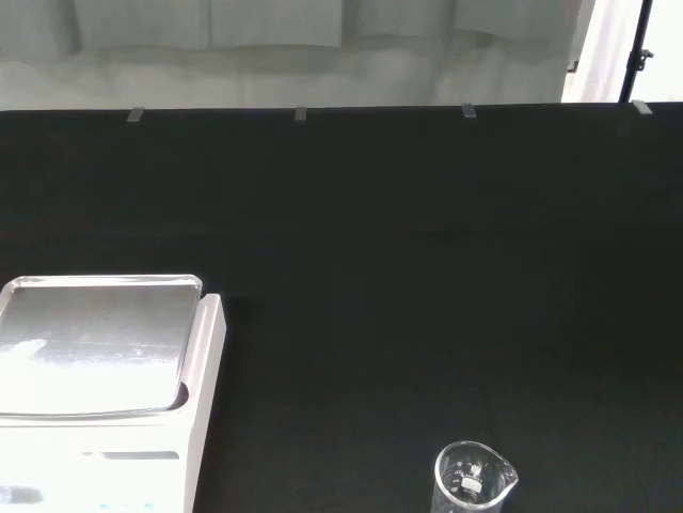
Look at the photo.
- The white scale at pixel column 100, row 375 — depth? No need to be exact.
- 54 cm.
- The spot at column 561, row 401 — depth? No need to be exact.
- 61 cm.
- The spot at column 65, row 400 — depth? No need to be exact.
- 52 cm.
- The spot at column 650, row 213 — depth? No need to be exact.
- 83 cm.
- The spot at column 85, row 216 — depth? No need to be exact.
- 83 cm.
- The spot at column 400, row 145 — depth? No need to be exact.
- 96 cm.
